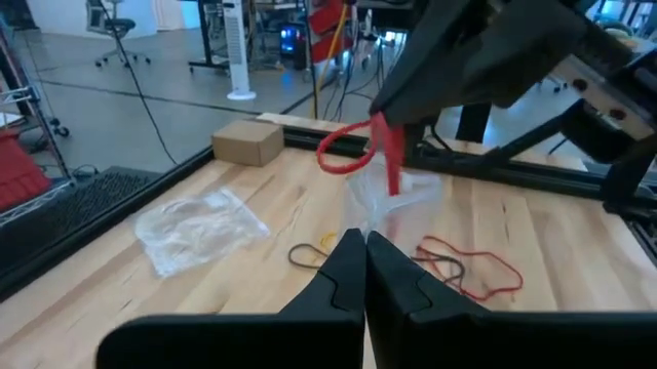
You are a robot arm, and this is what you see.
Estimate the camera's range to the point at <170, 106>. Report lengths in mm. Answer in JSON. -> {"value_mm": 3365}
I need to know which is nearer the camera, the point at <629, 87> or the point at <195, 295>. Answer in JSON. -> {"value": "point at <629, 87>"}
Tell me if the point at <514, 75> is farther away than the point at <69, 147>. Answer in JSON. -> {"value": false}
What's the 3D distance the point at <629, 87> to the point at <170, 106>? Report lengths in mm. Answer in JSON. -> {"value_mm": 3755}
distance camera the point at <422, 98>
Report lengths in mm. Answer in JSON. -> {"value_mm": 138}
Estimate the camera's range to the point at <231, 190>. Report lengths in mm. Answer in JSON. -> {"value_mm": 573}
How long would a straight line from the point at <422, 98> to the point at <195, 295> be? Report lengths in mm. Answer in JSON. -> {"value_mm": 345}
